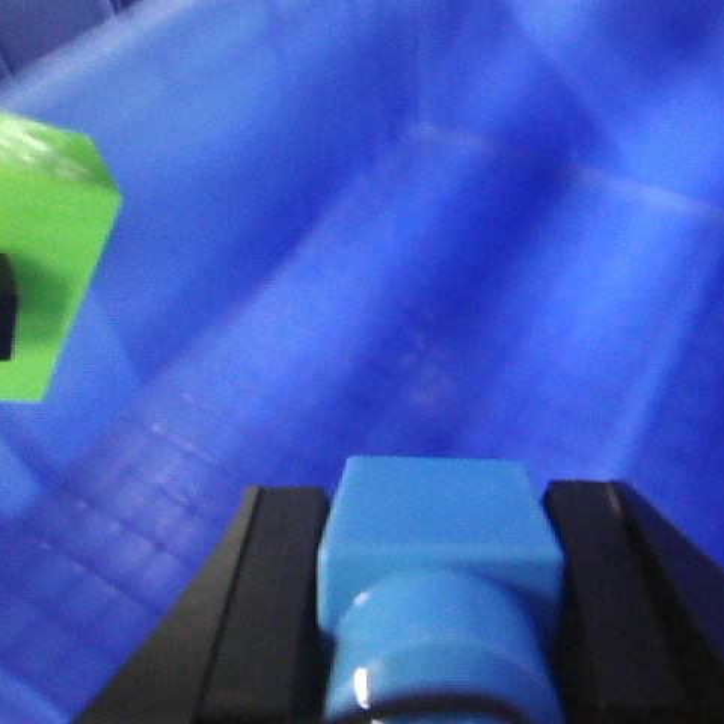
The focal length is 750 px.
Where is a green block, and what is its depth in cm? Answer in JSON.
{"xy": [26, 264], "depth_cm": 17.8}
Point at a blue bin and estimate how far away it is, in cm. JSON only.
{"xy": [448, 302], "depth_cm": 41.9}
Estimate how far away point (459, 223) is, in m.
0.45
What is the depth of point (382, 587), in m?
0.09
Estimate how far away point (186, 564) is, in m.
0.34
